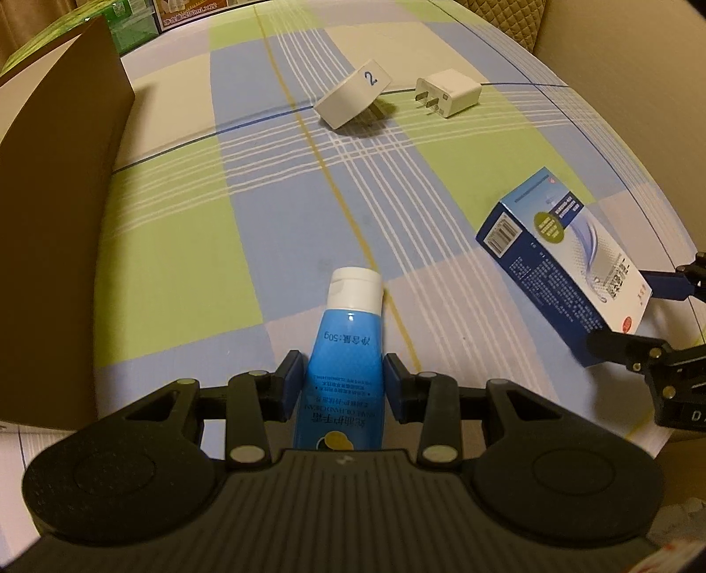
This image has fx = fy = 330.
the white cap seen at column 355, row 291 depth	6.1 inches
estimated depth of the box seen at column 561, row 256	6.1 inches
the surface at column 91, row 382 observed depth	5.9 inches
